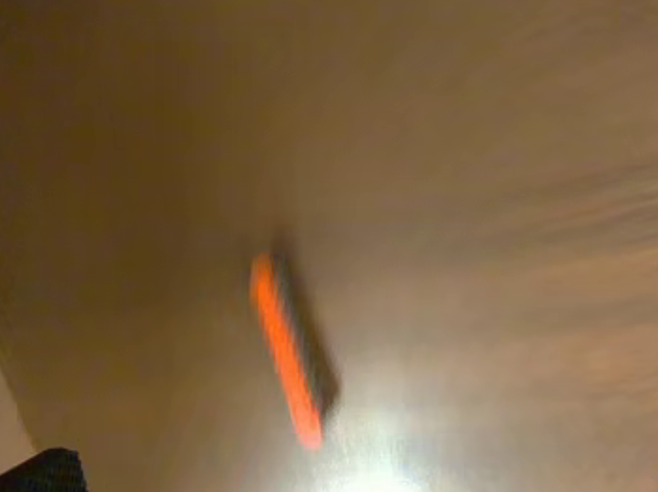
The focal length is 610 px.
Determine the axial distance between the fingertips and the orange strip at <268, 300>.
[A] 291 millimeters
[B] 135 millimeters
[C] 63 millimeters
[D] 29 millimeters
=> A
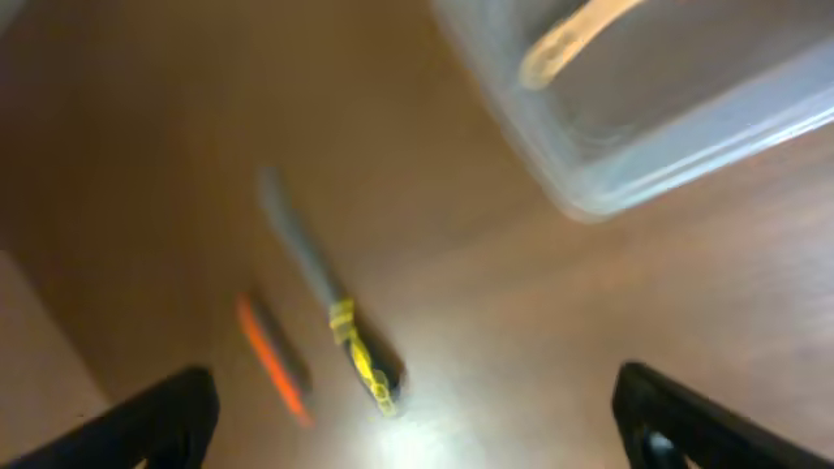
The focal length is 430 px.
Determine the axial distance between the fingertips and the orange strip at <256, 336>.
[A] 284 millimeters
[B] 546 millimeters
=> A
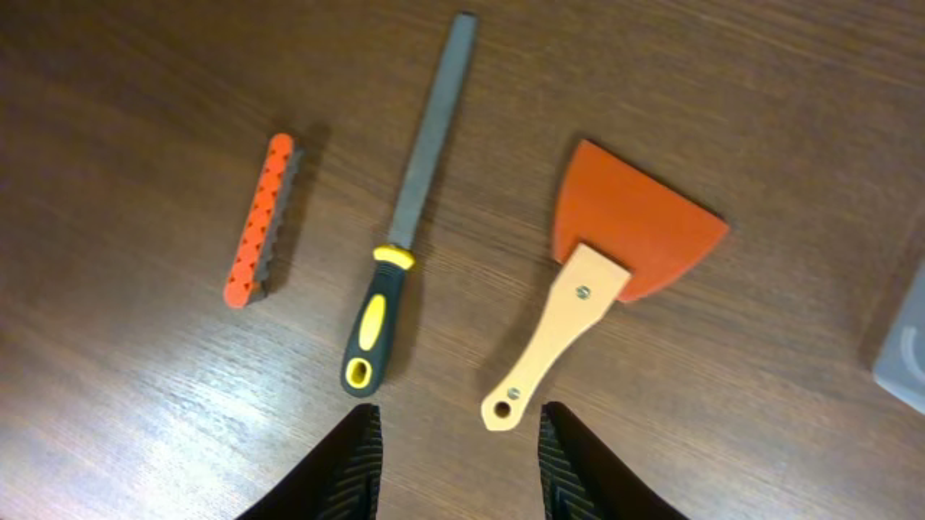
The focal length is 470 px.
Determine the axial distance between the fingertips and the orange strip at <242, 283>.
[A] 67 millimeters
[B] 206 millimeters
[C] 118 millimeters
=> B
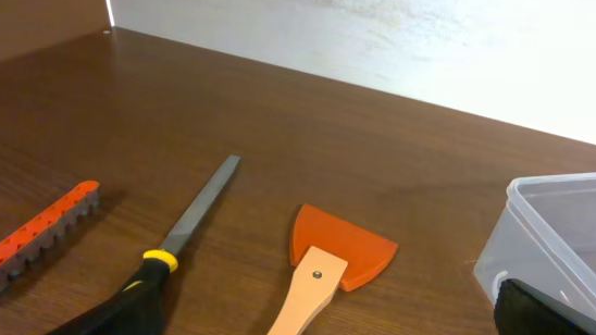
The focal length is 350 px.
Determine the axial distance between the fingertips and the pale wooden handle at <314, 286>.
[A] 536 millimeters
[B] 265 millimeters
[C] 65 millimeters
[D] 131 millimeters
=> D
